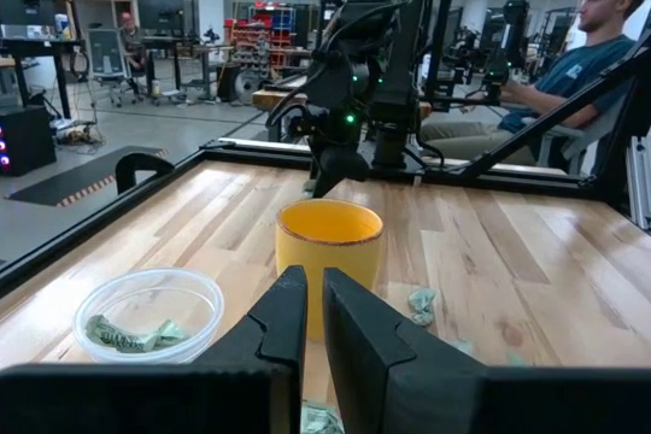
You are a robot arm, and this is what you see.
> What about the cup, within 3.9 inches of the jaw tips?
Nope
